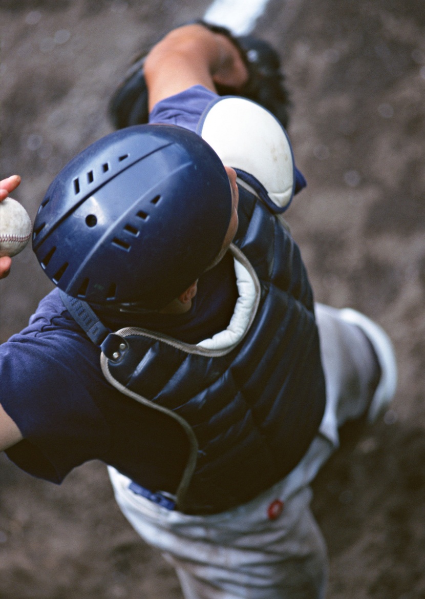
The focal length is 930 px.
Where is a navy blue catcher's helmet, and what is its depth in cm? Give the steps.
Pixel: (134, 218)
Edges: (46, 273), (219, 160)
Size in the image = sqrt((219 - 46)^2 + (273 - 160)^2) = 207 px
Actual size: about 21.8 cm
Depth = focal length * actual size / size in the image = 930 * 21.8 / 207 = 97.9 cm
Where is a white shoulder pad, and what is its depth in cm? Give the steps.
Pixel: (251, 144)
Edges: (214, 103), (292, 195)
Size in the image = sqrt((292 - 214)^2 + (195 - 103)^2) = 121 px
Actual size: about 15.1 cm
Depth = focal length * actual size / size in the image = 930 * 15.1 / 121 = 116.1 cm
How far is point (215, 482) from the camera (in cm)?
125.1
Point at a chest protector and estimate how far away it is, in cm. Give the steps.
Pixel: (241, 364)
Edges: (209, 511), (266, 112)
Size in the image = sqrt((266 - 209)^2 + (511 - 112)^2) = 403 px
Actual size: about 50.9 cm
Depth = focal length * actual size / size in the image = 930 * 50.9 / 403 = 117.5 cm
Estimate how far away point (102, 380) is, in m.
1.060
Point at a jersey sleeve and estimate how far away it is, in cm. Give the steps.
Pixel: (183, 108)
Edges: (149, 121), (216, 94)
Size in the image = sqrt((216 - 149)^2 + (121 - 94)^2) = 72 px
Actual size: about 9.8 cm
Depth = focal length * actual size / size in the image = 930 * 9.8 / 72 = 126.6 cm
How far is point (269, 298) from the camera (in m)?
1.173
